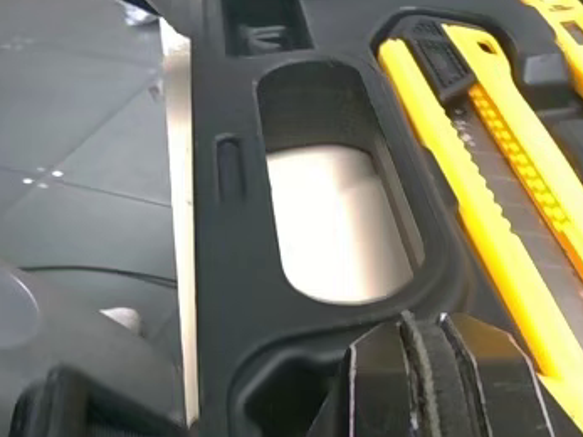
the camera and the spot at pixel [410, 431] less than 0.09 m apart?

Yes.

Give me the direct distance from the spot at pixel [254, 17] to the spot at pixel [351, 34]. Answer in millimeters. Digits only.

41

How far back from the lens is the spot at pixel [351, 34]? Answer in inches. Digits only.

7.6

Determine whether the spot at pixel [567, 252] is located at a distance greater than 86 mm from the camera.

Yes.

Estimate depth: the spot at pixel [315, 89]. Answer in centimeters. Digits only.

17.4

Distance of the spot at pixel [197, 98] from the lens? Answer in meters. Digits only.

0.158

